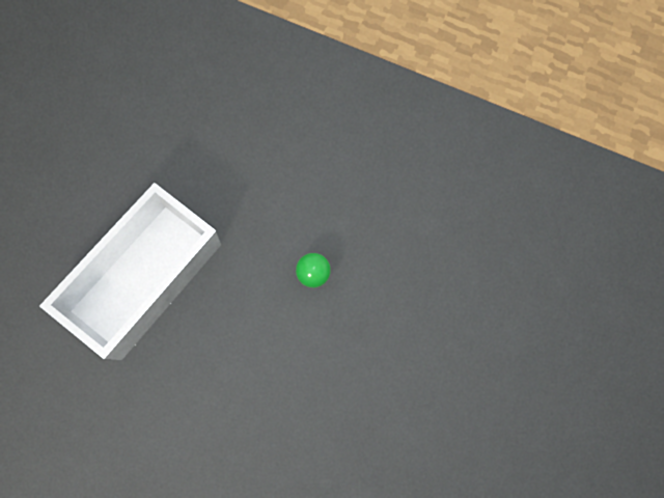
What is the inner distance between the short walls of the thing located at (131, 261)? 0.155 m.
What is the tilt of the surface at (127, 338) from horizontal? 89°.
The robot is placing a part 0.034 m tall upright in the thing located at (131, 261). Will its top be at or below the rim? Yep.
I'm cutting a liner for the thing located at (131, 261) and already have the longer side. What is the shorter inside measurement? 0.070 m.
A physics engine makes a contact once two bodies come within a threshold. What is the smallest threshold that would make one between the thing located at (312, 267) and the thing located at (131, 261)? 0.093 m.
